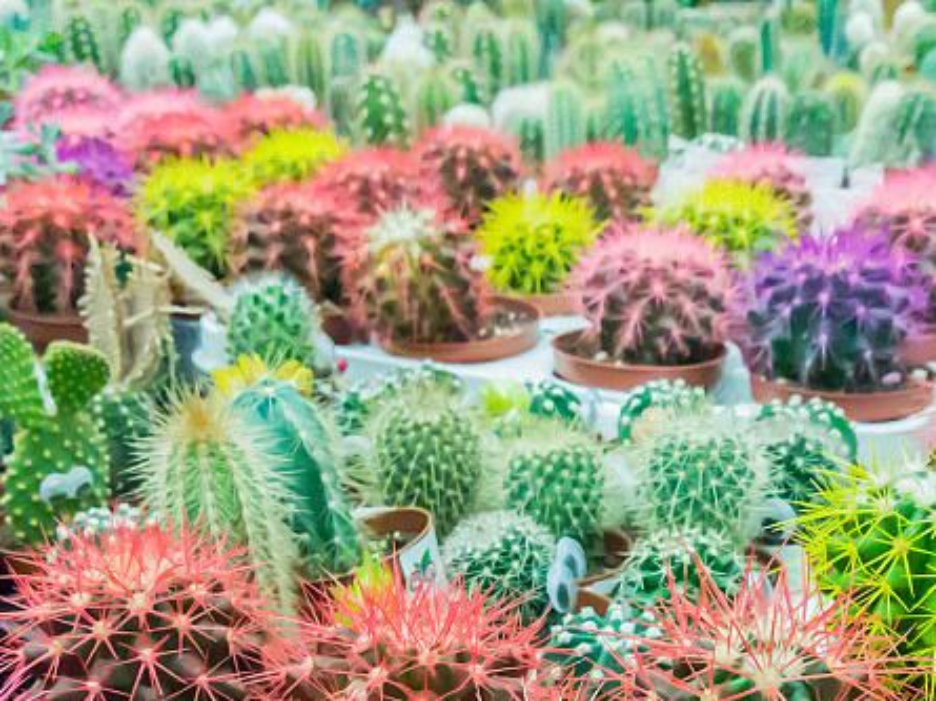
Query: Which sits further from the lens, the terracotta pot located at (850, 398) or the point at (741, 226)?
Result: The point at (741, 226).
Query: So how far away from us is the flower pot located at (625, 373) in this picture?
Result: 91.5 cm.
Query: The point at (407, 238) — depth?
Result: 96.1 cm.
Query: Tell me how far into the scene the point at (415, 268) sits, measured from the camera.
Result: 96.1 cm.
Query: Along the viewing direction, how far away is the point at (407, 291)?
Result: 97.6 cm.
